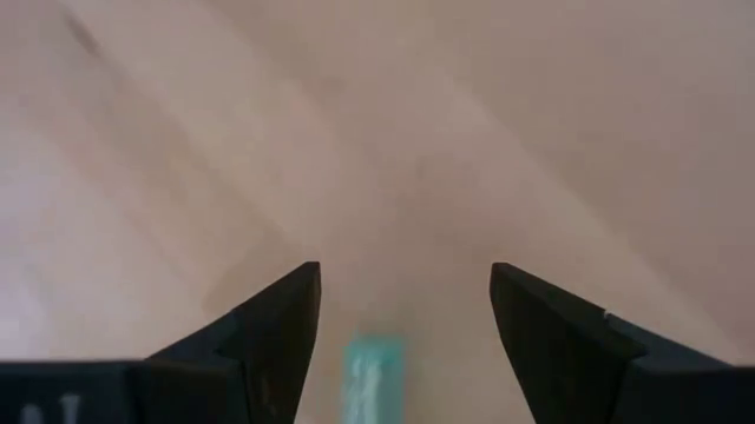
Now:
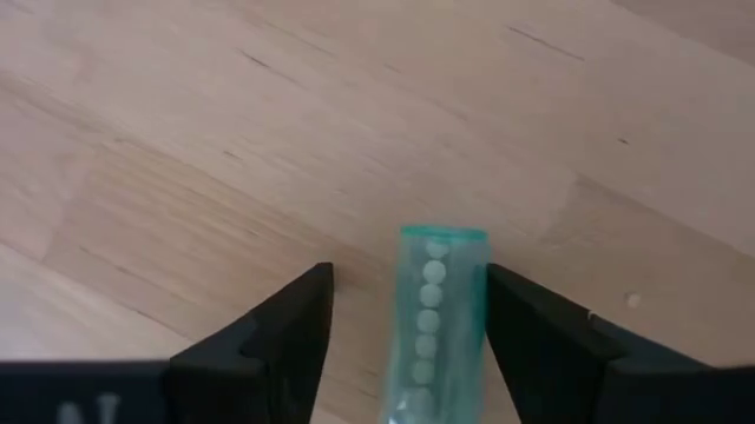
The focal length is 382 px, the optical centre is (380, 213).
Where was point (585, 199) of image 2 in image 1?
hidden
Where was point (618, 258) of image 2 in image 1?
out of view
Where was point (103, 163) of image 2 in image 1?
[270, 251]
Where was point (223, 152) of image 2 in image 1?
[351, 275]
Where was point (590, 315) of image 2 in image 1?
on the gripper
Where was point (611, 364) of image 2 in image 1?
on the gripper
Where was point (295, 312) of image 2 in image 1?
on the gripper
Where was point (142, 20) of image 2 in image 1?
[327, 171]
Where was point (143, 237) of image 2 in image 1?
hidden
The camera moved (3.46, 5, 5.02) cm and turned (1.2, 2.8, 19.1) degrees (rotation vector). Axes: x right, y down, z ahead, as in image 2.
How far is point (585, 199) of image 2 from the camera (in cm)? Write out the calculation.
Same point in image 1: hidden, so can't triangulate
Depth by eye ≈ 10.3 cm
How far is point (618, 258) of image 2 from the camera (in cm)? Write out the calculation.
Same point in image 1: out of view, so can't triangulate
Depth by eye ≈ 10.3 cm
